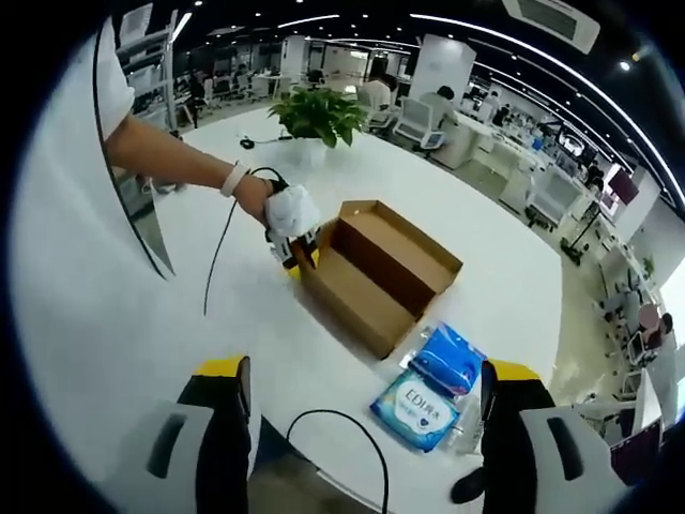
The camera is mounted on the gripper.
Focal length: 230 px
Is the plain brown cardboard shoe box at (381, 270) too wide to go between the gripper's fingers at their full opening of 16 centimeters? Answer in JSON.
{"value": true}
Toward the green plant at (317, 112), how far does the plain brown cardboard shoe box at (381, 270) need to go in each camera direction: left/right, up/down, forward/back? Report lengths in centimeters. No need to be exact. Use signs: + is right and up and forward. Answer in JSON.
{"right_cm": -20, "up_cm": 55, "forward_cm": 17}
